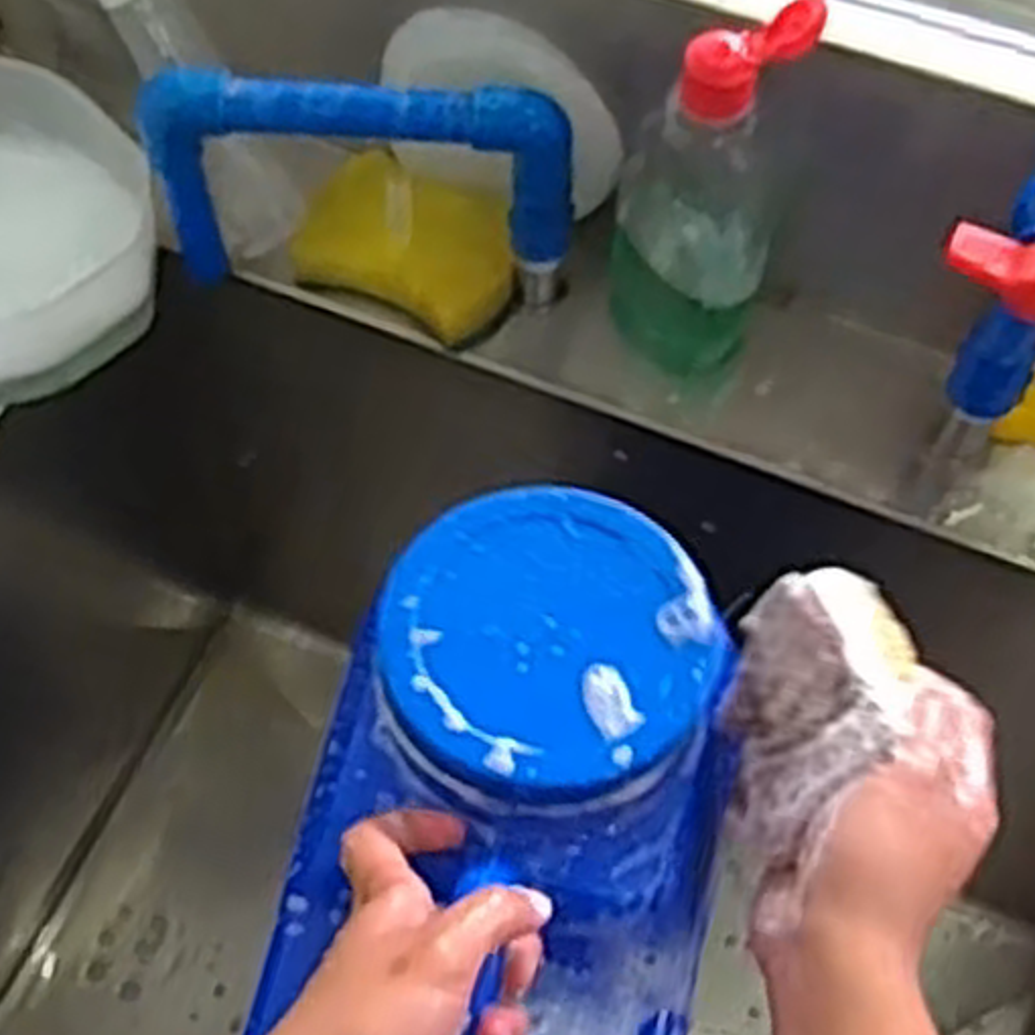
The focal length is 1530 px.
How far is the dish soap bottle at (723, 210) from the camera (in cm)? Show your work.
Endpoints: (796, 0), (701, 381)
Actual size ≈ 16.7 cm
Size in the image = √((796 - 701)² + (381 - 0)²) = 393 px
Distance = focal length · actual size / size in the image = 1530 · 16.7 / 393 = 65.0 cm
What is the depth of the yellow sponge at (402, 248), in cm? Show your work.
Endpoints: (308, 201), (515, 290)
Actual size ≈ 10.7 cm
Size in the image = √((515 - 308)² + (290 - 201)²) = 225 px
Distance = focal length · actual size / size in the image = 1530 · 10.7 / 225 = 72.8 cm
